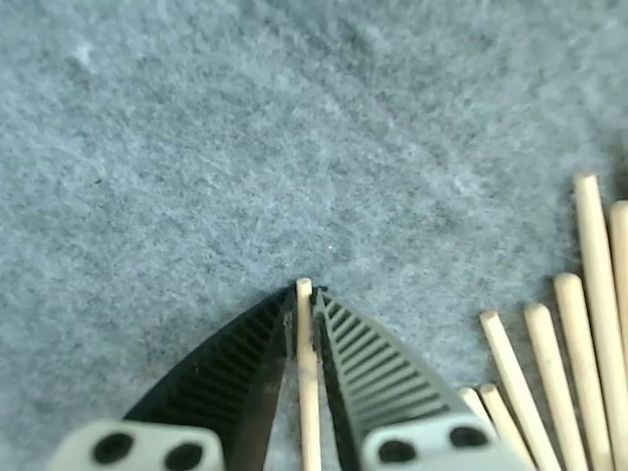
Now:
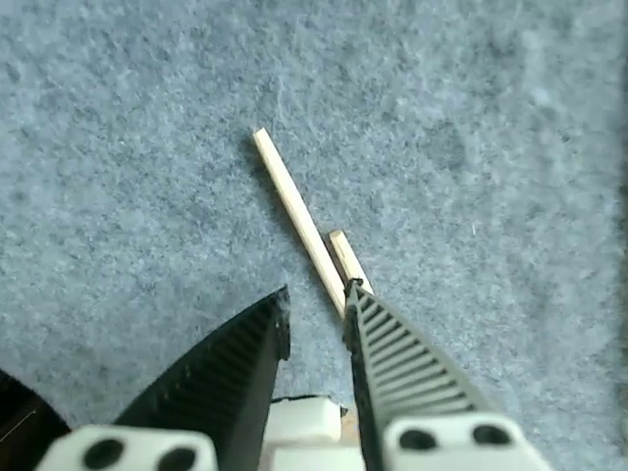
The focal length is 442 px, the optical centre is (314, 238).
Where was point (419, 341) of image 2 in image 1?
on the gripper
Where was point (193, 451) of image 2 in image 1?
on the gripper
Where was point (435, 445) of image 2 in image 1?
on the gripper
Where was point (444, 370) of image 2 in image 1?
on the gripper
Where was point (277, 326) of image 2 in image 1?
on the gripper
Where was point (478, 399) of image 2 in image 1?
on the gripper
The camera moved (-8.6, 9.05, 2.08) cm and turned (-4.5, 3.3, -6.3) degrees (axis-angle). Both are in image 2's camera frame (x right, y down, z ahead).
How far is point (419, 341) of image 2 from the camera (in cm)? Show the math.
Same point in image 1: it moves with the camera, so can't triangulate
Depth by eye ≈ 10.1 cm
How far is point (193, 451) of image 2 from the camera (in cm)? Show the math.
Same point in image 1: it moves with the camera, so can't triangulate
Depth by eye ≈ 7.2 cm
